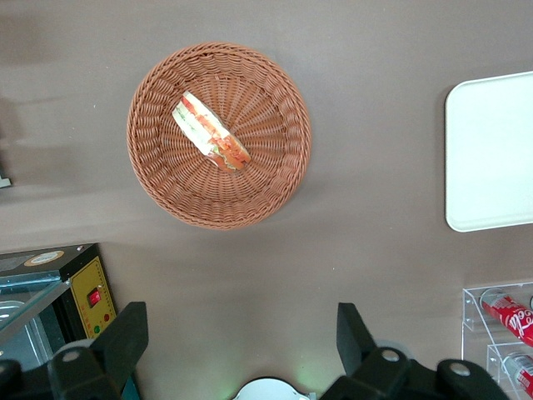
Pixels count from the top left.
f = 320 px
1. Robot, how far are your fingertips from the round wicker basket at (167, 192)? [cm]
Roughly 42.7 cm.
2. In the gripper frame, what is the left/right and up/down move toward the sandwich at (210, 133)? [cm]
Go 7.7 cm to the left and 10.4 cm up.
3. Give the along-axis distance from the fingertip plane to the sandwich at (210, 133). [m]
About 0.361 m.
